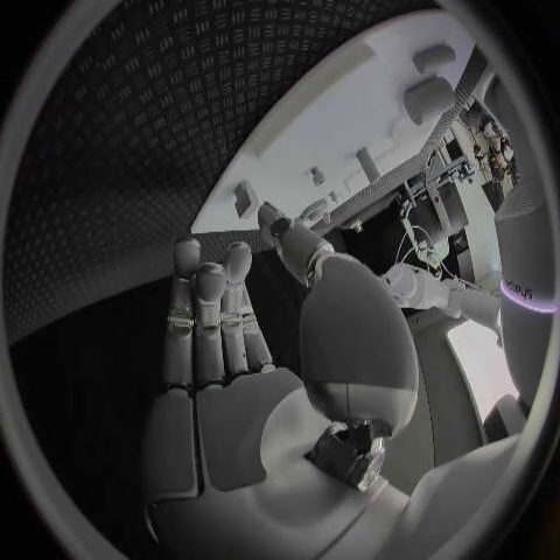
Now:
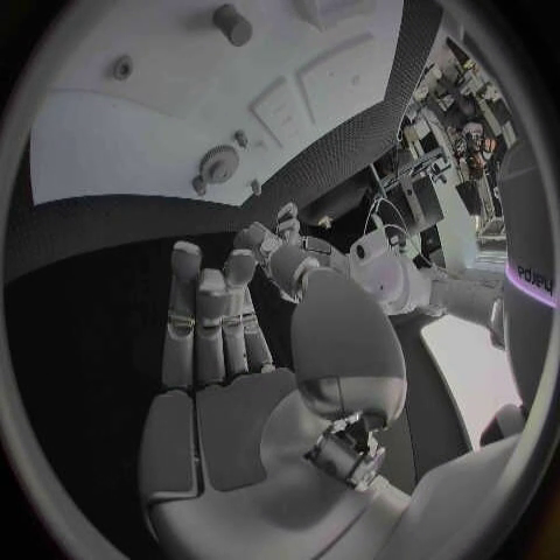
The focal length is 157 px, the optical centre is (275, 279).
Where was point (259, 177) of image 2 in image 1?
[328, 210]
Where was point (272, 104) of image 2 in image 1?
[356, 179]
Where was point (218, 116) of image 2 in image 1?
[327, 187]
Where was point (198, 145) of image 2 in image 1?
[309, 201]
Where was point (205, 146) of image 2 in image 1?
[311, 201]
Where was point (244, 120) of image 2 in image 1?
[337, 186]
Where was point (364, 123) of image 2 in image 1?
[403, 167]
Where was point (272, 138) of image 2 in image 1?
[346, 190]
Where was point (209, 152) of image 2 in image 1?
[311, 203]
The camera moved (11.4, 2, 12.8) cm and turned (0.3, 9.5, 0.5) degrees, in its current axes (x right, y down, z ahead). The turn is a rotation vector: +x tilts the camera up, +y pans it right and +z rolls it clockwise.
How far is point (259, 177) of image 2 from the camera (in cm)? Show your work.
Same point in image 1: (328, 210)
Lens distortion: too large to triangulate
Depth ≈ 31.7 cm
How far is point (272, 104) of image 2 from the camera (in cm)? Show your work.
Same point in image 1: (356, 179)
Lens distortion: too large to triangulate
Depth ≈ 14.9 cm
